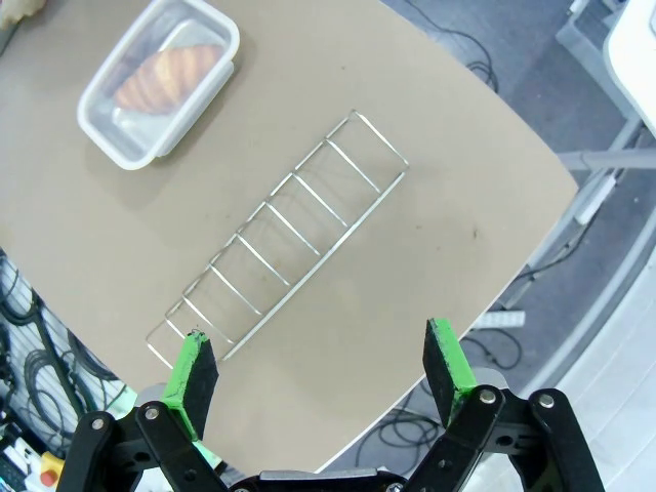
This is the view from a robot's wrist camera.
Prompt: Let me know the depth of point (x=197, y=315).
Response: Looks like 0.435 m.

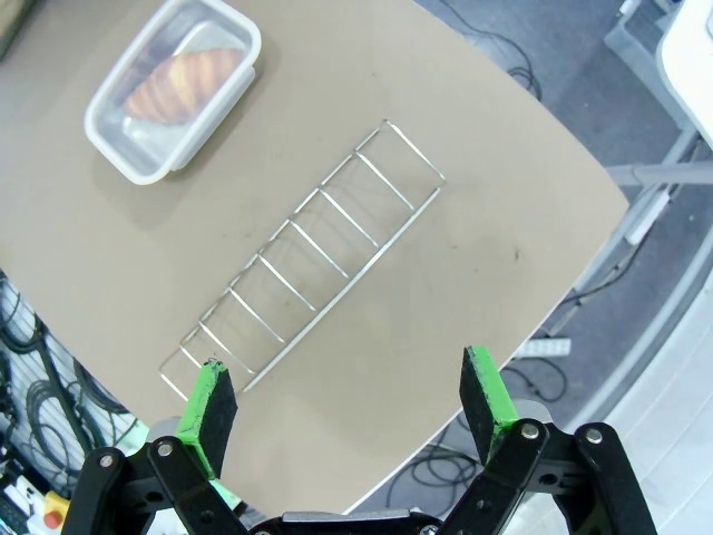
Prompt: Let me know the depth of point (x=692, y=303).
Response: Looks like 1.307 m.

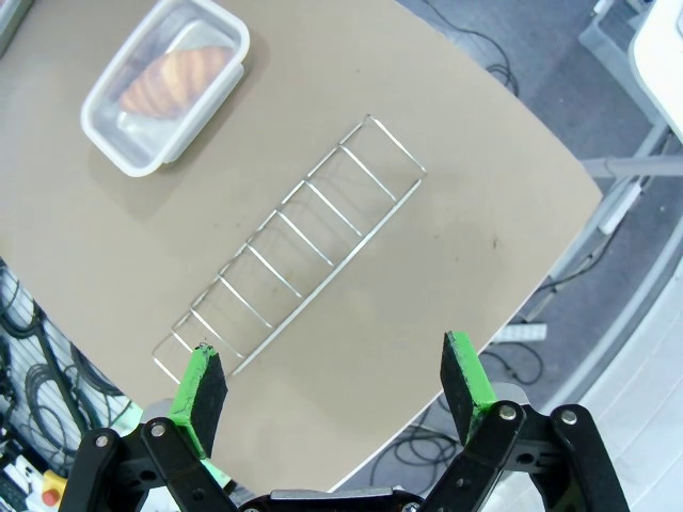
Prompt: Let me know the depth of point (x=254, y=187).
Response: Looks like 0.415 m.

